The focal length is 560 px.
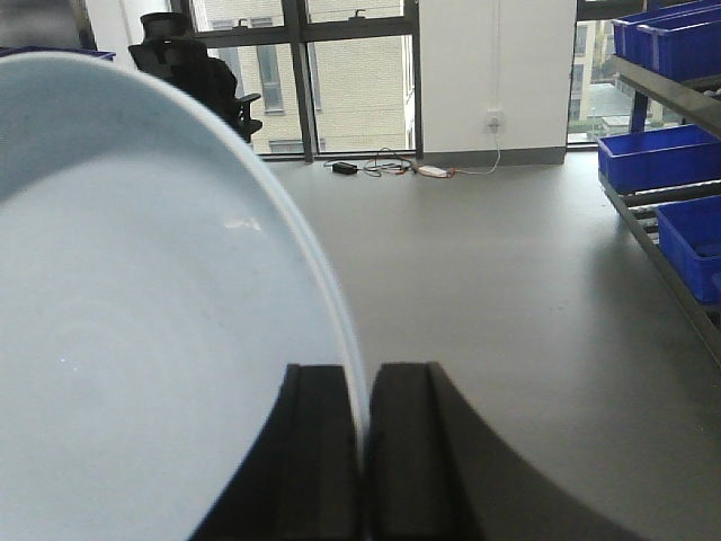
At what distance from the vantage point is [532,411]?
1.535 metres

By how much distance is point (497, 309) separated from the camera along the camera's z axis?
6.659ft

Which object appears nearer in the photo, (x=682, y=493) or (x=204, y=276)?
(x=204, y=276)

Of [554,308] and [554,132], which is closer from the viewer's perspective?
[554,308]

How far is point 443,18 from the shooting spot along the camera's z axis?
3.335 meters

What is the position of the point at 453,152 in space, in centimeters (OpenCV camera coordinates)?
(59.9, -63.9, 360.8)

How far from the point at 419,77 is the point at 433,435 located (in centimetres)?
360.6

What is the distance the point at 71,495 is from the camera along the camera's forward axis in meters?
0.160

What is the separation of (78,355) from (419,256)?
7.679ft

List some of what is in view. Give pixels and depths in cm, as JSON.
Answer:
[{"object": "white plate", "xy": [135, 338], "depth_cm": 16.3}]

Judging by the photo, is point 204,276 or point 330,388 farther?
point 204,276

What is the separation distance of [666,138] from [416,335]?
149.8 cm

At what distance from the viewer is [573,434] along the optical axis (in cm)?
144.9

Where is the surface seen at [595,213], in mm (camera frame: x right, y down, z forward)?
(1137, -186, 2730)

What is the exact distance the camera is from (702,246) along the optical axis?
1.835 metres

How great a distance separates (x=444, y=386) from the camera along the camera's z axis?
0.336 feet

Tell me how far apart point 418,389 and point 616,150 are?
2720 mm

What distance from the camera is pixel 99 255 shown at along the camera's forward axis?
165 millimetres
